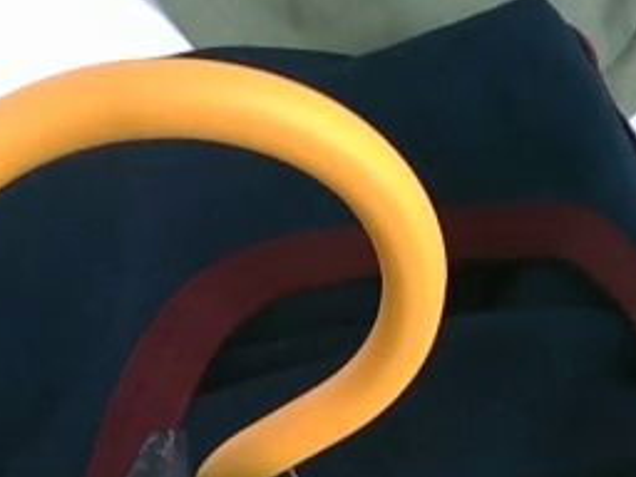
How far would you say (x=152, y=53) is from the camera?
1.117 feet

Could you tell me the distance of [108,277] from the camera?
0.802 ft

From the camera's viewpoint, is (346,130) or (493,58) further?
(493,58)

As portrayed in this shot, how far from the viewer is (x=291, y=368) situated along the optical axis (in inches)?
9.25

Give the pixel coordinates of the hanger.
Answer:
(152, 98)

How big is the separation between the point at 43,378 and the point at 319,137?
0.525 feet

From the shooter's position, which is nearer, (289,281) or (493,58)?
(289,281)

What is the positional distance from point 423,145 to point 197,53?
0.090 metres

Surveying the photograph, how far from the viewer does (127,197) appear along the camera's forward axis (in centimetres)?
25.6

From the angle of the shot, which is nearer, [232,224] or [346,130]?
[346,130]

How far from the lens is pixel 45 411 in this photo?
8.91 inches

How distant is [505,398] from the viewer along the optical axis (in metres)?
0.243

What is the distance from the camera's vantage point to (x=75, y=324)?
0.238 meters

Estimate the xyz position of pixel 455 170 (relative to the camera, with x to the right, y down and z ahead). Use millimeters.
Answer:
(40, -19, 295)

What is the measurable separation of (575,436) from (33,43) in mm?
214

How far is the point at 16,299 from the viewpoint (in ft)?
0.787

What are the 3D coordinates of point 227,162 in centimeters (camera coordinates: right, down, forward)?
(-2.5, -2.0, 26.5)

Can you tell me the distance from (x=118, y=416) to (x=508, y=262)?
0.391 feet
